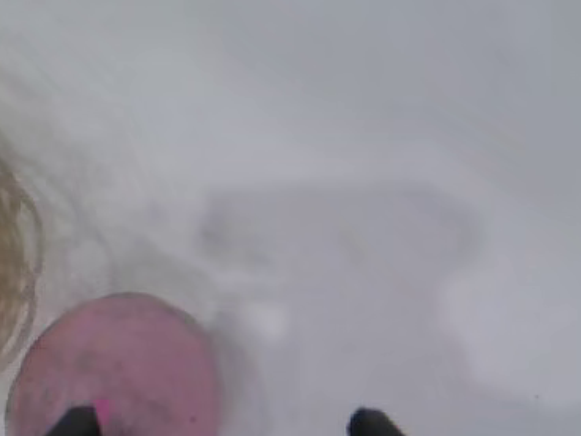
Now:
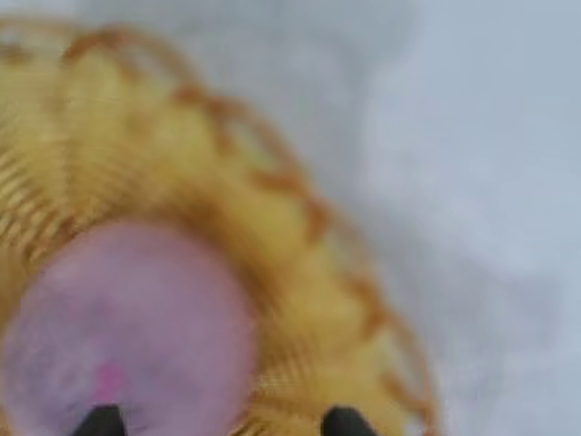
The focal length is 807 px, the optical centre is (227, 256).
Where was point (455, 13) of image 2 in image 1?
out of view
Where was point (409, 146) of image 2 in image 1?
out of view
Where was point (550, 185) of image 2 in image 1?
[58, 24]
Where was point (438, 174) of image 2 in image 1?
out of view
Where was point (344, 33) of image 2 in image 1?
out of view
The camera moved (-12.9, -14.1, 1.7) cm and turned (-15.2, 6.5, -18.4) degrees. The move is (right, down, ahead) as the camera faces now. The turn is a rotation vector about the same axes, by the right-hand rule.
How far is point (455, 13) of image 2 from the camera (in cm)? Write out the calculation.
Match in image 1: out of view, so can't triangulate
Estimated depth ~ 20.2 cm
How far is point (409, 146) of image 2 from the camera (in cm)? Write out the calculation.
Match in image 1: out of view, so can't triangulate
Estimated depth ~ 20.9 cm
